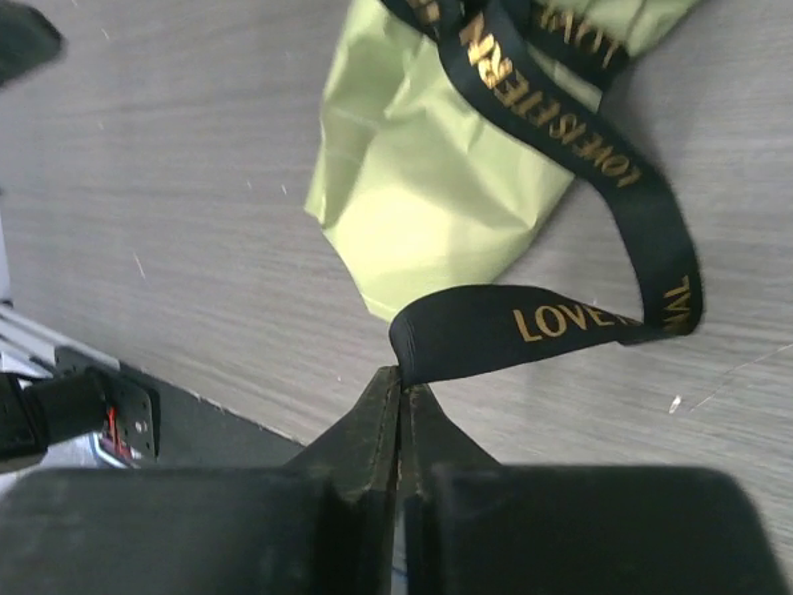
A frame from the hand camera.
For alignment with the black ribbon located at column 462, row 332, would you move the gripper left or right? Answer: right
